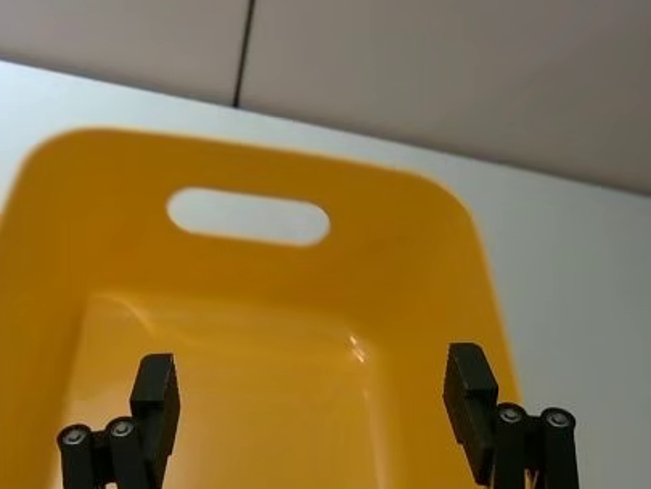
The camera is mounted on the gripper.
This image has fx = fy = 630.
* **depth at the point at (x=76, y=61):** 44.8 cm
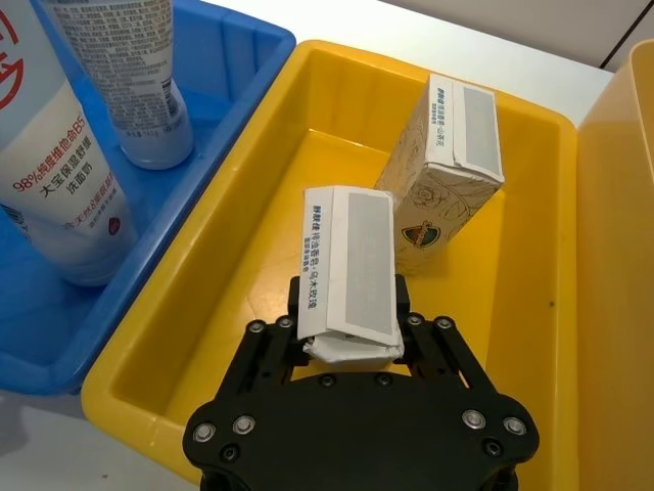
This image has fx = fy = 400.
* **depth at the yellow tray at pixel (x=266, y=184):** 24.3 cm
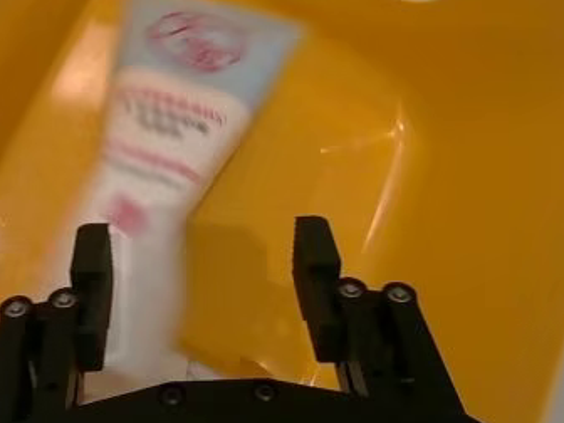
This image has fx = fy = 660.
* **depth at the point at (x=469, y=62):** 27.5 cm
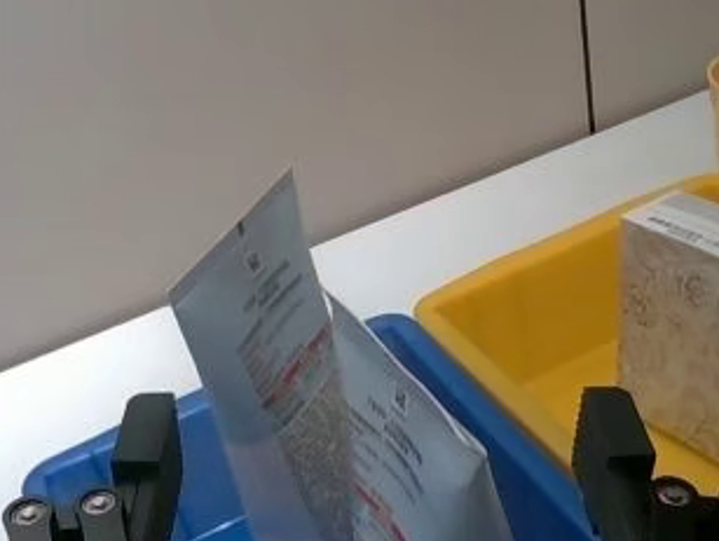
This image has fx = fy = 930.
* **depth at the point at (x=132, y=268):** 56.1 cm
